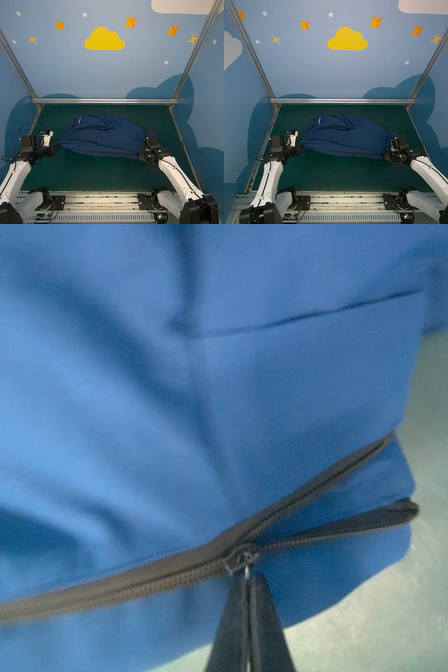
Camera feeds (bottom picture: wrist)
Range to the spot at <354, 670> in centimeters? -> 17.4 centimetres
how far away is the spot at <370, 614> from the camera in this shot
(Unit: centimeters) -> 16.7 centimetres
Of the spot at <331, 648> and the spot at <187, 669>, which has the smaller depth? -> the spot at <331, 648>
What's the distance to the spot at <443, 659> from the camera position in centimeters? -> 15.9 centimetres
the spot at <216, 646> or the spot at <364, 594> nearer to camera -> the spot at <216, 646>
